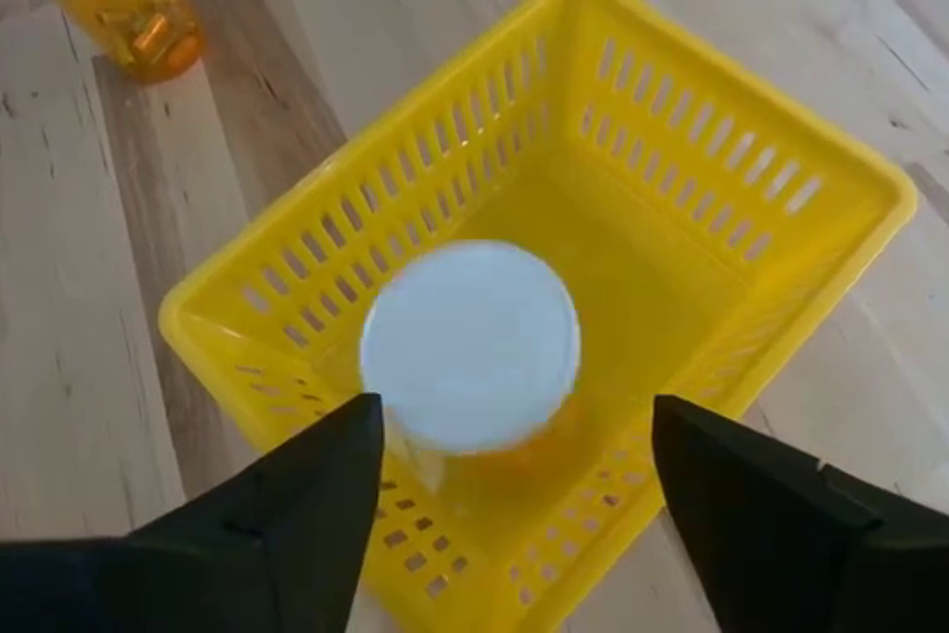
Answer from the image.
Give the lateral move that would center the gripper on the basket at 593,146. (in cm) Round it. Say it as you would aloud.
Three centimetres to the right
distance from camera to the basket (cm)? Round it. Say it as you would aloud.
Twenty centimetres
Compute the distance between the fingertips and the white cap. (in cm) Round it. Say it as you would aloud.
Two centimetres
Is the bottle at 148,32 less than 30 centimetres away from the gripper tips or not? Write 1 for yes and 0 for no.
1
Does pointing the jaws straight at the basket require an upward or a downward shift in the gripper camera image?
Up
